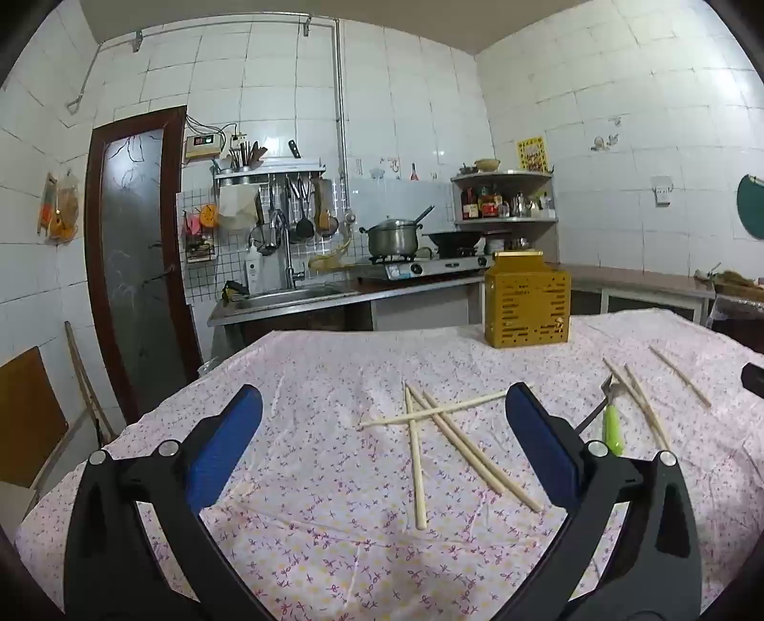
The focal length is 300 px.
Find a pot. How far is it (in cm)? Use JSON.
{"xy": [391, 238], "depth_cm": 135.9}
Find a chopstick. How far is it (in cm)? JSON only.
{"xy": [468, 404], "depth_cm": 31.6}
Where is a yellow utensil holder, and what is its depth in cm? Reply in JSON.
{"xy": [526, 294], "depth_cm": 46.4}
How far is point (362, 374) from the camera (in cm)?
42.5
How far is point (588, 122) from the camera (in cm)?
129.8
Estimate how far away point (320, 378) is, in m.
0.419
